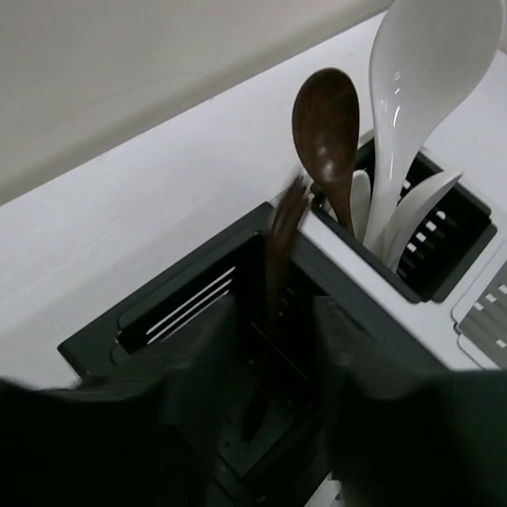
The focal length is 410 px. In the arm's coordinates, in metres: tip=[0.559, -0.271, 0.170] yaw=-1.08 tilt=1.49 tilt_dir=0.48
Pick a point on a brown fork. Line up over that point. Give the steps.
Brown fork: pixel (287, 221)
Where the gripper would land: (226, 408)
Error right in the image ≈ 0.008 m
Error up in the image ≈ 0.046 m
Image right, in the arm's axes = (cos(yaw), sin(yaw)) = (cos(-1.08), sin(-1.08)) = (0.471, -0.882)
Image up, in the arm's axes = (-sin(yaw), cos(yaw)) = (0.882, 0.471)
Move = error right · image right + error up · image up = 0.008 · (0.471, -0.882) + 0.046 · (0.882, 0.471) = (0.044, 0.015) m
New position = tip + move = (0.559, -0.271) + (0.044, 0.015) = (0.603, -0.256) m
Length of the move = √(0.044² + 0.015²) = 0.046 m
Lined up before moving (within 0.02 m)? 0.046 ≥ 0.02, so no
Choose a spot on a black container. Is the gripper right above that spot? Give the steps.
Black container: pixel (278, 469)
Where the gripper would land: (226, 408)
Error right in the image ≈ 0.008 m
Error up in the image ≈ -0.051 m
Image right, in the arm's axes = (cos(yaw), sin(yaw)) = (cos(-1.08), sin(-1.08)) = (0.471, -0.882)
Image up, in the arm's axes = (-sin(yaw), cos(yaw)) = (0.882, 0.471)
Move = error right · image right + error up · image up = 0.008 · (0.471, -0.882) + (-0.051) · (0.882, 0.471) = (-0.041, -0.031) m
New position = tip + move = (0.559, -0.271) + (-0.041, -0.031) = (0.518, -0.302) m
Length of the move = √((-0.041)² + (-0.031)²) = 0.051 m
Lined up (within 0.02 m)? 0.051 ≥ 0.02, so no
